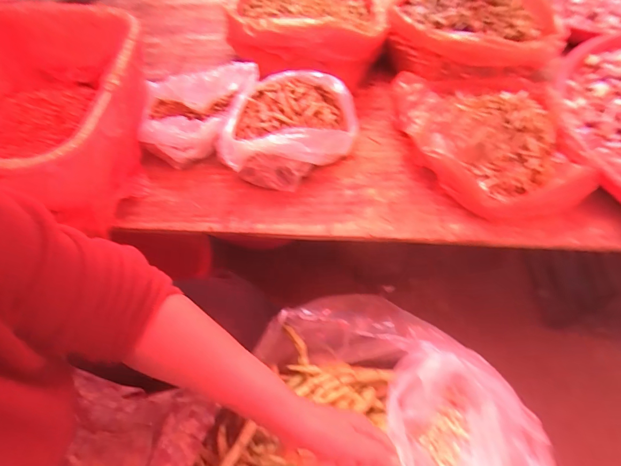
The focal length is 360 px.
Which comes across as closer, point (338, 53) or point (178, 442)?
point (178, 442)

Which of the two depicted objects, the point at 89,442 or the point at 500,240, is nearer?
the point at 89,442

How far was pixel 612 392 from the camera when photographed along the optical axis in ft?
2.815

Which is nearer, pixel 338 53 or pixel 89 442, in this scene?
pixel 89 442

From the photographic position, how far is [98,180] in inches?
20.11

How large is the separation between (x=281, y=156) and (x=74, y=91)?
1.446 ft

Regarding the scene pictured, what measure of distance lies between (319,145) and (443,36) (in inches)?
12.93

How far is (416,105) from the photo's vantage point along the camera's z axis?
2.002 ft

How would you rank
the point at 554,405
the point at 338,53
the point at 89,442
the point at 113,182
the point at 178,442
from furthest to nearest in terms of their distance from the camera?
the point at 554,405
the point at 338,53
the point at 113,182
the point at 178,442
the point at 89,442

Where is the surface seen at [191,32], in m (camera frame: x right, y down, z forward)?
(-0.288, -0.484, 0.863)

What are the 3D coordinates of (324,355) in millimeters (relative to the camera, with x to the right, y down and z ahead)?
(22, 195, 567)

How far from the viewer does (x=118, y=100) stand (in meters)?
0.525

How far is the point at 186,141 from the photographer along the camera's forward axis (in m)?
0.571

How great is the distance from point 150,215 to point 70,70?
1.257 feet

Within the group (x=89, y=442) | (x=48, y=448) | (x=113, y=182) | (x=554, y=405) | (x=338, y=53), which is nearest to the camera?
(x=48, y=448)

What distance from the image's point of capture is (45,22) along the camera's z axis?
25.94 inches

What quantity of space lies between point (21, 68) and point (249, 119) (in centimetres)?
48.1

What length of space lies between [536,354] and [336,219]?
0.719 metres

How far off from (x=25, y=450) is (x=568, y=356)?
107.3 cm

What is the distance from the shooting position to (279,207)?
1.832 ft

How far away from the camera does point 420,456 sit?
0.495m

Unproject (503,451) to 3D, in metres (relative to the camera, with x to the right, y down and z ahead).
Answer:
(0.252, 0.285, 0.466)

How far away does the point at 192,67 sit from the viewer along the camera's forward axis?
31.01 inches
